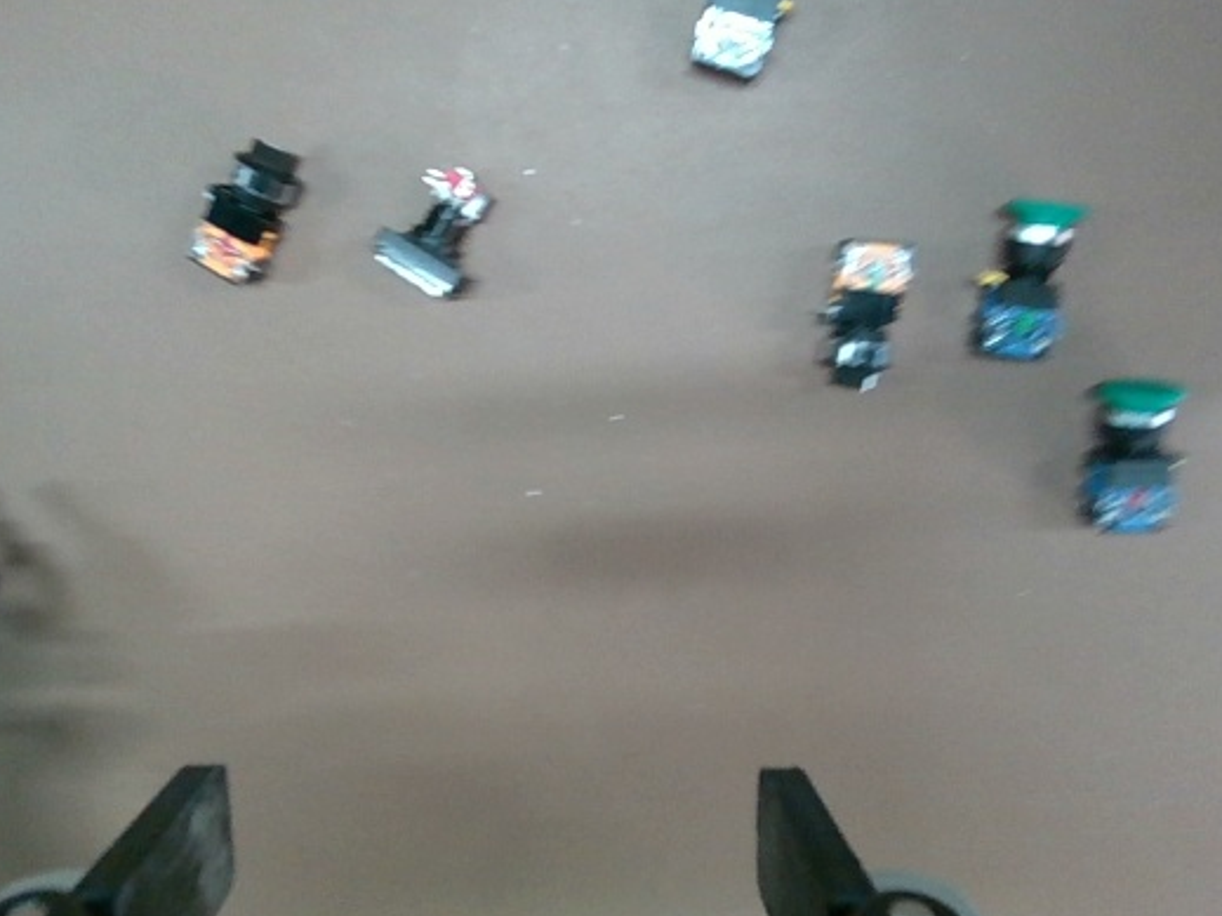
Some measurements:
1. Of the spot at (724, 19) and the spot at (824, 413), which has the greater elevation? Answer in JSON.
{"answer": "spot at (724, 19)"}
